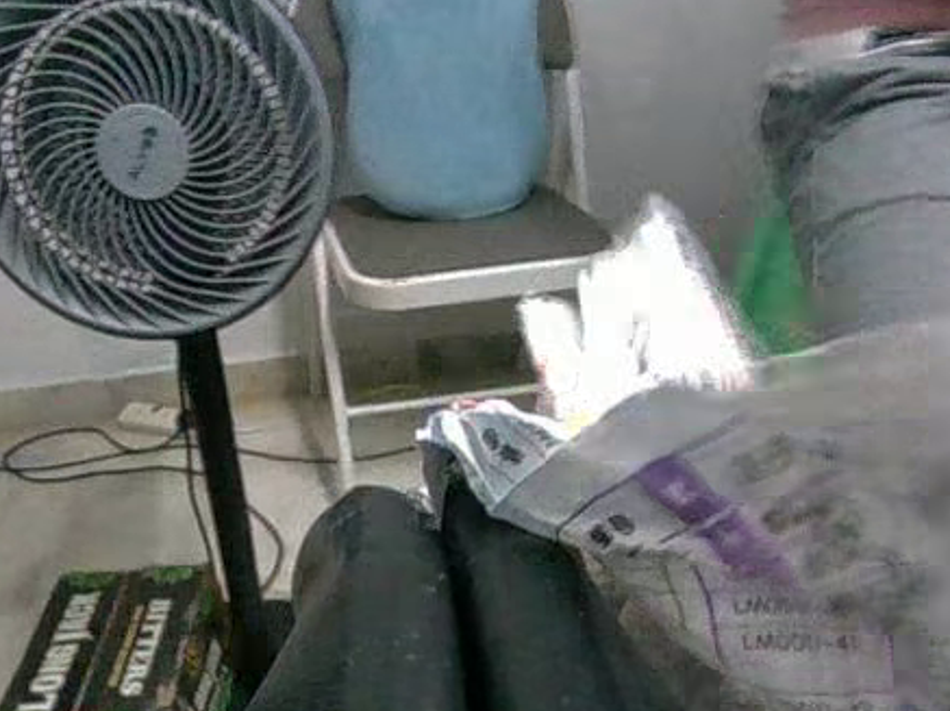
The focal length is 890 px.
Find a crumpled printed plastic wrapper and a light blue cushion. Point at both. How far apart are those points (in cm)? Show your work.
Crumpled printed plastic wrapper: pixel (764, 551), depth ≈ 8.4 cm
Light blue cushion: pixel (438, 70), depth ≈ 114.2 cm
Gap in the image plane ≈ 51.4 cm
Depth gap = 114.2 − 8.4 = 105.8 cm
Straight-line distance = √(gap in the image plane² + depth gap²) = √(51.4² + 105.8²) = 117.6 cm
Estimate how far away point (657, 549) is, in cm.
8.2
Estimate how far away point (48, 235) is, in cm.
59.4
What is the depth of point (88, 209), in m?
0.59
